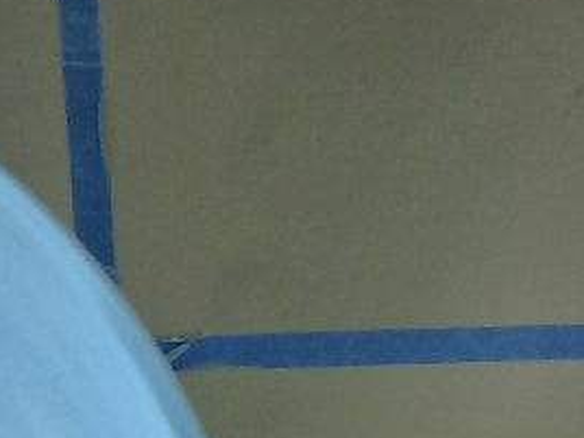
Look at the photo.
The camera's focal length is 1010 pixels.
The camera's distance to point [258, 242] comes out to 11in.
Point [229, 317] sits 11in from the camera.
Measured from the camera, point [264, 186] is 10in away.
The z-distance from the camera to point [55, 308] is 6in.
The scene depth at point [532, 86] is 11in.
From point [229, 317] to point [55, 308] it is 4in.
Taking depth into account, point [530, 147] and point [29, 275] are 6in apart.
